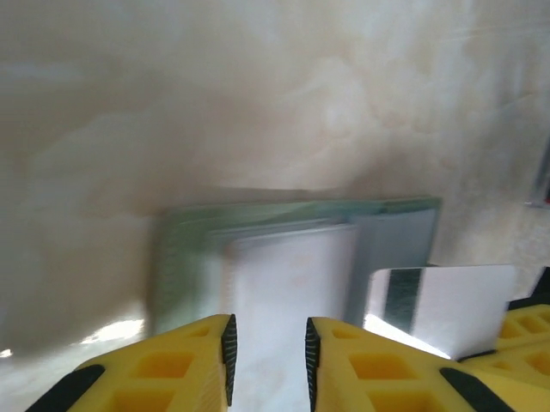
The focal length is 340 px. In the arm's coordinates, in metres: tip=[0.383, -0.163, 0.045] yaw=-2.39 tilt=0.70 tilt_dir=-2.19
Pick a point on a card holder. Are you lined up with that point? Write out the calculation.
Card holder: at (293, 266)
Where the gripper would land, going straight down: (219, 289)
Gap right in the picture ≈ 0.033 m
Gap up in the picture ≈ -0.002 m
Picture right, in the arm's axes = (cos(yaw), sin(yaw)) = (cos(-2.39), sin(-2.39)) = (-0.731, -0.683)
Picture up, in the arm's axes = (-sin(yaw), cos(yaw)) = (0.683, -0.731)
Move = gap right · picture right + gap up · picture up = 0.033 · (-0.731, -0.683) + (-0.002) · (0.683, -0.731) = (-0.025, -0.021) m
Goal = tip + move = (0.383, -0.163) + (-0.025, -0.021) = (0.358, -0.184) m
Distance to move = √((-0.025)² + (-0.021)²) = 0.033 m
Lined up (within 0.02 m)? 0.033 ≥ 0.02, so no
